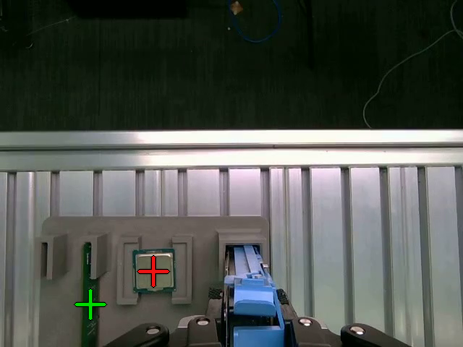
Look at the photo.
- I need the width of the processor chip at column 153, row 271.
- 3.6 cm
